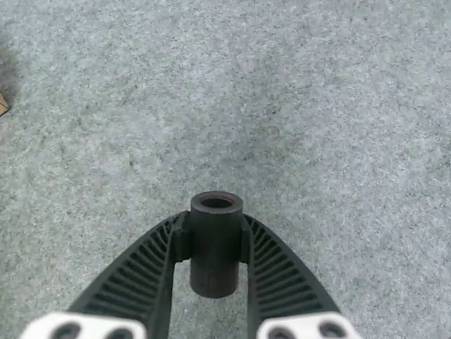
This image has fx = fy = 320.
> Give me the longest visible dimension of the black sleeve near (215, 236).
4.5 cm, roughly.
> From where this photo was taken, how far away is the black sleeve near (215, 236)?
Somewhere near 12.5 cm.
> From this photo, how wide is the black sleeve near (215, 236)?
I'd say 2.0 cm.
